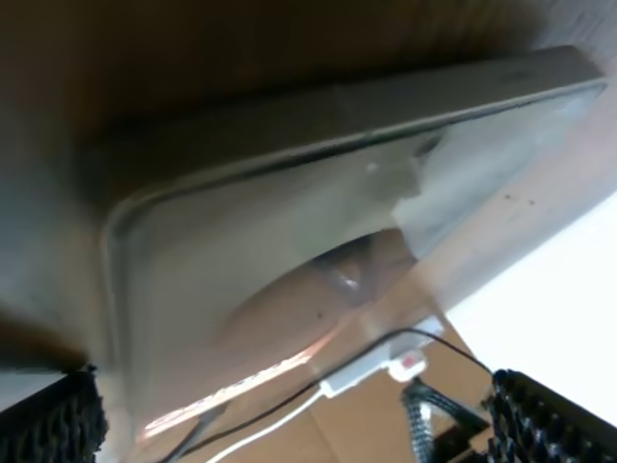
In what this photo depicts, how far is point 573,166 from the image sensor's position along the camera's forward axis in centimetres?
20.7

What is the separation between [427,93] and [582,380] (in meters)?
0.981

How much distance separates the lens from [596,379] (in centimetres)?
82.7

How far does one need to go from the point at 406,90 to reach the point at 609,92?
0.322 feet

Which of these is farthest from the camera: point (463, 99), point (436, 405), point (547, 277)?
point (547, 277)

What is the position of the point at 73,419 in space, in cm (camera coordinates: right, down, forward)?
(-4.7, 3.8, 9.1)

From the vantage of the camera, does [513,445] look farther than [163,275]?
Yes

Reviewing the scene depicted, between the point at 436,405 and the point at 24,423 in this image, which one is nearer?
the point at 24,423

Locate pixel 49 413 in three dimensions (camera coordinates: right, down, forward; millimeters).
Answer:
(-47, 33, 81)

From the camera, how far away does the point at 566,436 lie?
0.234ft

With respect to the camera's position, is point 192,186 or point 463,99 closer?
point 192,186

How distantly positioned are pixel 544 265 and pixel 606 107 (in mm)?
734

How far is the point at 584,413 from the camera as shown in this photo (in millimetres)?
74

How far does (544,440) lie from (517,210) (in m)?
0.178

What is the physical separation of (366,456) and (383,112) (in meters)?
1.141

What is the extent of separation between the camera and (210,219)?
0.056 m

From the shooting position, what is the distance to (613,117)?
16.3 cm

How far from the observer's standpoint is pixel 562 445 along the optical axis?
2.84 inches

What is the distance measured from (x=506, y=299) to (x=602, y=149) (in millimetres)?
805

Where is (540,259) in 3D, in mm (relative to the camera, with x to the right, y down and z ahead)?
(396, 48, 804)

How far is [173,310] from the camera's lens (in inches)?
3.03

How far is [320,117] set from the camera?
57mm

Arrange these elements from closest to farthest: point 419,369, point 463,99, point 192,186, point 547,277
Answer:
1. point 192,186
2. point 463,99
3. point 419,369
4. point 547,277
